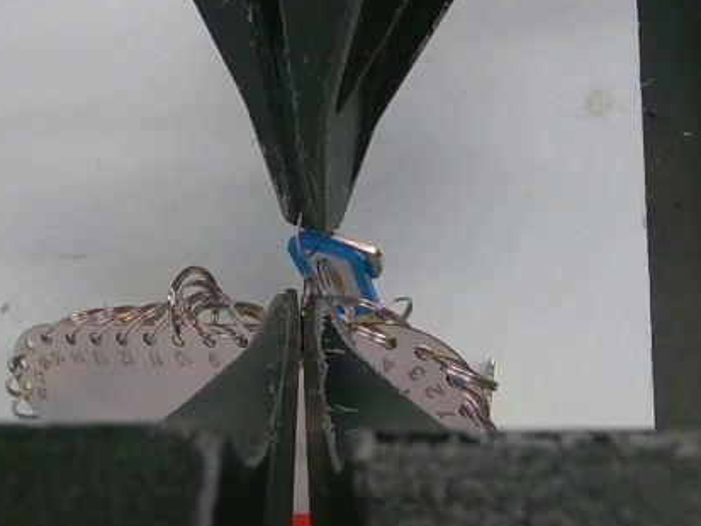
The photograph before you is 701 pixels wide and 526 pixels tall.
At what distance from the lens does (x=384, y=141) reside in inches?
10.79

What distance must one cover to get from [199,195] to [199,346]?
0.360ft

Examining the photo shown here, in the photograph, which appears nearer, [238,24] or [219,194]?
[238,24]

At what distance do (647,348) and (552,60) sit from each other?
126 millimetres

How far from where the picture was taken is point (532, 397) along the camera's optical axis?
22.2 cm

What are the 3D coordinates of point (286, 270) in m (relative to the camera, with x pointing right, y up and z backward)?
(-0.025, -0.003, -0.256)

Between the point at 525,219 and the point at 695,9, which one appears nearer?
the point at 525,219

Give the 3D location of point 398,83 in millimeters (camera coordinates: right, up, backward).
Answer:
(11, 43, -160)

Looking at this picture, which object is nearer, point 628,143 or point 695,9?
point 628,143

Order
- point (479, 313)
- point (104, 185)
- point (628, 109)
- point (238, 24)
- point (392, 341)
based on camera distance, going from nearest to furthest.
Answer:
point (238, 24) → point (392, 341) → point (479, 313) → point (628, 109) → point (104, 185)

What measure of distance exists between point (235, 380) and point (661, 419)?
0.17 meters

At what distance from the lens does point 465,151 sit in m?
0.27

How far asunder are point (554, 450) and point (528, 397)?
0.20m

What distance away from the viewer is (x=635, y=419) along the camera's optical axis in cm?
21.5

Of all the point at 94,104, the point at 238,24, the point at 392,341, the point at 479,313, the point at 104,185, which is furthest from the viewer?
the point at 94,104

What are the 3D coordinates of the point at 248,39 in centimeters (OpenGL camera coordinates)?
(-1.9, 4.2, -12.3)

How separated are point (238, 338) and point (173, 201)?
11.8cm

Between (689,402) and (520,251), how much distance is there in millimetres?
72

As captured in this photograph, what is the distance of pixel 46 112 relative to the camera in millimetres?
314

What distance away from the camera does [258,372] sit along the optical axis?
99 millimetres

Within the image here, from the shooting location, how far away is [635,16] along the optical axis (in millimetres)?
280

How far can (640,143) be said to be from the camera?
0.836 ft

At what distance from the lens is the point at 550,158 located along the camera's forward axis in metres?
0.26
